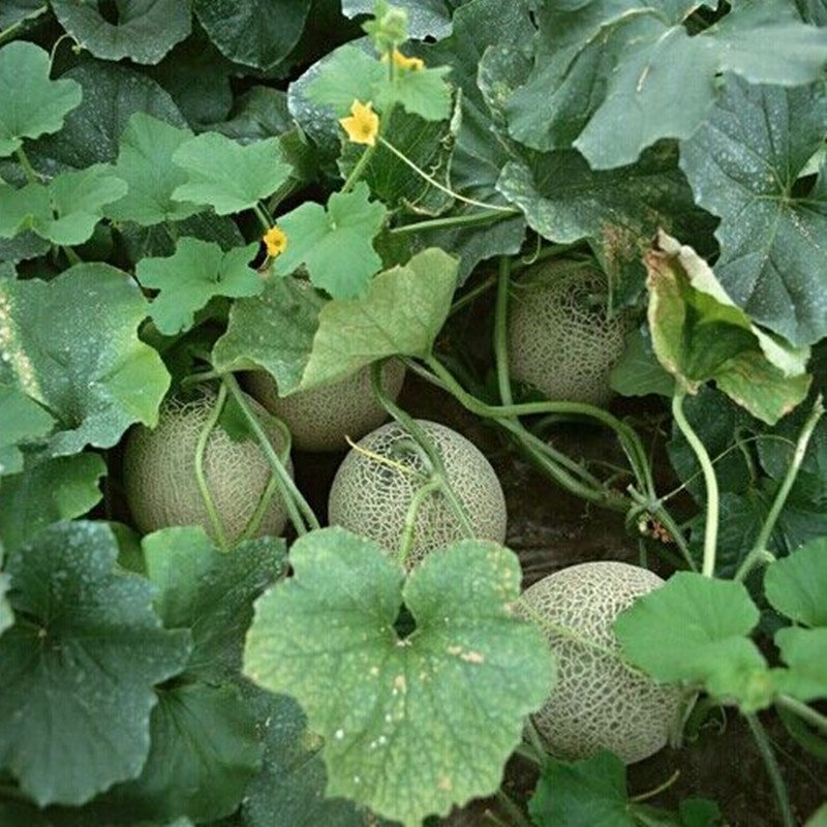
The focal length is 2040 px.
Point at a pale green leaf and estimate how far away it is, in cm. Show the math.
Pixel: (196, 280)
Edge pixels: (150, 305), (257, 251)
Apparent size = sqrt((257 - 150)^2 + (305 - 251)^2) = 120 px
True size ≈ 9.3 cm
Distance from the camera = focal length * true size / apparent size = 2040 * 9.3 / 120 = 158.1 cm
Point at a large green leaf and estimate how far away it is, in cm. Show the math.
Pixel: (339, 326)
Edge pixels: (213, 359), (453, 293)
Apparent size = sqrt((453 - 213)^2 + (359 - 293)^2) = 249 px
True size ≈ 19.0 cm
Distance from the camera = focal length * true size / apparent size = 2040 * 19.0 / 249 = 155.7 cm
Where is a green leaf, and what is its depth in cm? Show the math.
Pixel: (718, 337)
Edge pixels: (646, 258), (791, 409)
Apparent size = sqrt((791 - 646)^2 + (409 - 258)^2) = 209 px
True size ≈ 15.5 cm
Distance from the camera = focal length * true size / apparent size = 2040 * 15.5 / 209 = 151.3 cm
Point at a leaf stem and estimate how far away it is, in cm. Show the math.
Pixel: (783, 492)
Edge pixels: (741, 579), (820, 395)
Apparent size = sqrt((820 - 741)^2 + (579 - 395)^2) = 200 px
True size ≈ 15.2 cm
Distance from the camera = focal length * true size / apparent size = 2040 * 15.2 / 200 = 155.0 cm
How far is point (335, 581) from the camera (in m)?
1.398
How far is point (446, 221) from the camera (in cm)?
161.8
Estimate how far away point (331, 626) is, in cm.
138.0
